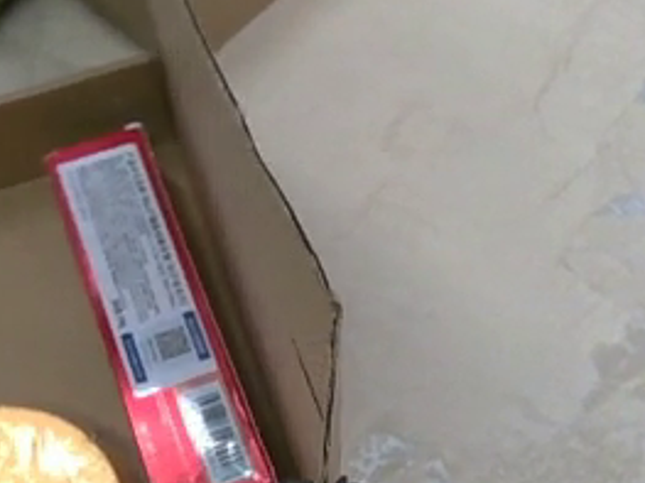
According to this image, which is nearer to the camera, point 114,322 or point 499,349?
point 114,322

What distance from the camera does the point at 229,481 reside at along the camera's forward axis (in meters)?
0.368

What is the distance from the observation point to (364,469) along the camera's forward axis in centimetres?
42.2

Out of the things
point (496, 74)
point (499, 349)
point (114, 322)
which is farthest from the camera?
point (496, 74)

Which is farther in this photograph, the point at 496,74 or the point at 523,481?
the point at 496,74

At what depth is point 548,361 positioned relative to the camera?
0.444m

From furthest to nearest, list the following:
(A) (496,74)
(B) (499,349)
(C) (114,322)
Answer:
(A) (496,74) → (B) (499,349) → (C) (114,322)

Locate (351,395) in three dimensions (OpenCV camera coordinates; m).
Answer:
(0.013, 0.071, 0.438)

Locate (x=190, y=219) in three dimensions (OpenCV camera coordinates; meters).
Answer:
(-0.063, -0.009, 0.471)

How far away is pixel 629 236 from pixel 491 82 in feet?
0.361

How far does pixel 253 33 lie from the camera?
53.7 cm

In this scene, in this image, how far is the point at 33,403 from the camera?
17.24 inches

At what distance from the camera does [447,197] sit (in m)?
0.487

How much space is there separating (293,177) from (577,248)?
5.69 inches

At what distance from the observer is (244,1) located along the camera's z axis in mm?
524

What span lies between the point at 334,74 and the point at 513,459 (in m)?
0.223

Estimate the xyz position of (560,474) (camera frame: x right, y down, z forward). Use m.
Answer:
(0.106, 0.103, 0.418)

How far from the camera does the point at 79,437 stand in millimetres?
384

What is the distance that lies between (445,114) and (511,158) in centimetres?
4.2

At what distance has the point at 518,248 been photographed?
0.472 metres

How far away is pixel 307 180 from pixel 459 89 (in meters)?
0.095

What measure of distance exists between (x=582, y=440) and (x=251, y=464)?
0.509ft
